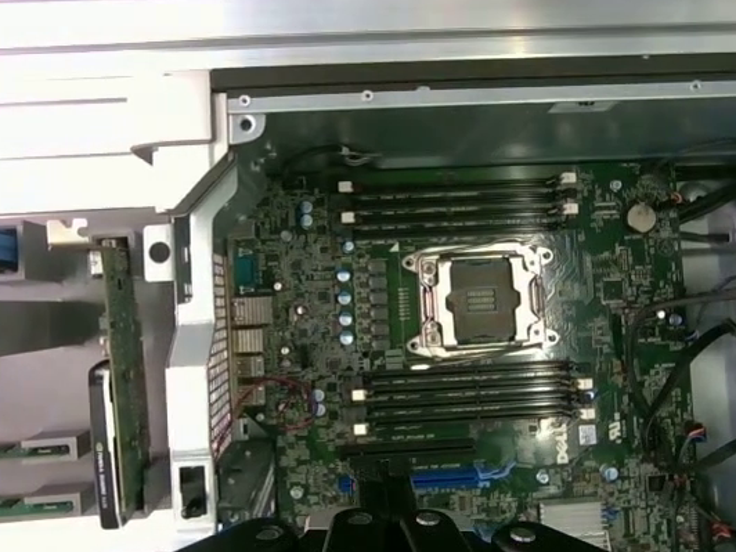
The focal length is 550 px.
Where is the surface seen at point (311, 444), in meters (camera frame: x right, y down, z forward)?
(-0.037, 0.112, 0.360)

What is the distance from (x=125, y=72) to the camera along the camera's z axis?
15.21 inches

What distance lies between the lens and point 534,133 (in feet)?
0.950

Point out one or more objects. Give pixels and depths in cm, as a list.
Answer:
- motherboard (328, 299): 36.4 cm
- CPU socket (479, 302): 36.7 cm

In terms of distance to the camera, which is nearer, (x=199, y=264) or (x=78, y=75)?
(x=199, y=264)

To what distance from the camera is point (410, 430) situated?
0.364 m

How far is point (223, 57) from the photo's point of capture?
391mm

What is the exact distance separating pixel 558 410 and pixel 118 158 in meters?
0.351

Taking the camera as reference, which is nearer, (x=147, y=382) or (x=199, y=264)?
(x=199, y=264)

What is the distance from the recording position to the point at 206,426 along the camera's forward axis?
0.211 metres

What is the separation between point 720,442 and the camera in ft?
1.267

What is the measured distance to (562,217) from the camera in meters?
0.369

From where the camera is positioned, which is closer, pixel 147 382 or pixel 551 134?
pixel 551 134

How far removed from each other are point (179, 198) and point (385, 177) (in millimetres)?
178

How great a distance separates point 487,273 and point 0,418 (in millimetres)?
345

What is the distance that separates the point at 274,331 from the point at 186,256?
5.51 inches

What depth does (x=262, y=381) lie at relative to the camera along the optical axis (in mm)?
345

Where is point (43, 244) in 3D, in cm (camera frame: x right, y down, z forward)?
(-21.3, -2.1, 35.1)
